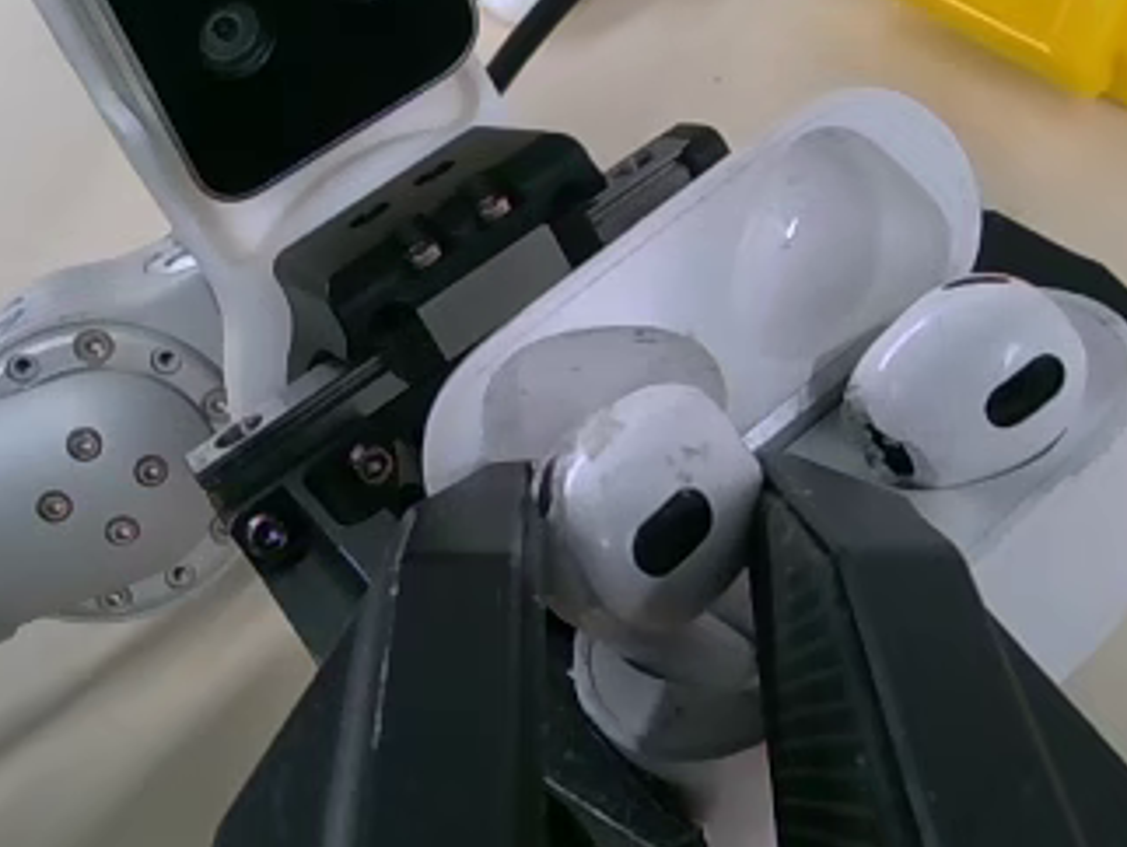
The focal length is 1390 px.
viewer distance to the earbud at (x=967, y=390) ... 10.8 centimeters
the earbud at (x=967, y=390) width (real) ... 1.9 centimeters
